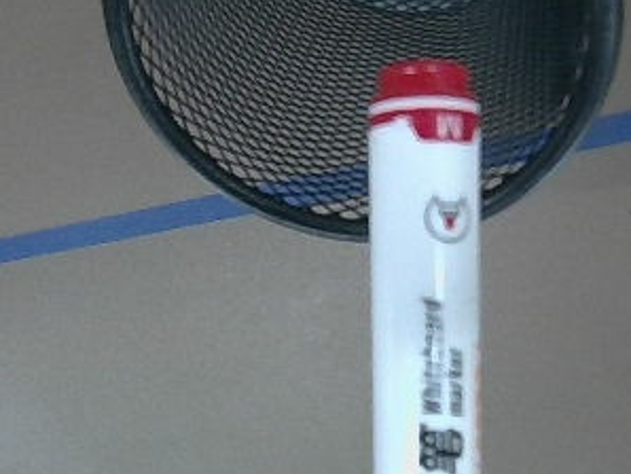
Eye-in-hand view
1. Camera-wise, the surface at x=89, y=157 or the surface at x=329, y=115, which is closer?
The surface at x=329, y=115 is in front.
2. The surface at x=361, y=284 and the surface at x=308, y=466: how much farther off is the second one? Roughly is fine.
The surface at x=308, y=466 sits 7 centimeters further back.
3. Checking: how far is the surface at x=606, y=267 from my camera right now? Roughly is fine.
It's 33 centimeters away.
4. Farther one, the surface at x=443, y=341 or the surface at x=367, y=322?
The more distant is the surface at x=367, y=322.
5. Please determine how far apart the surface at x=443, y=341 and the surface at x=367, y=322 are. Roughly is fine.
I get 24 centimeters.
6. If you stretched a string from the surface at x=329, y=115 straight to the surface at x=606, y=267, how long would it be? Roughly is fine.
About 14 centimeters.
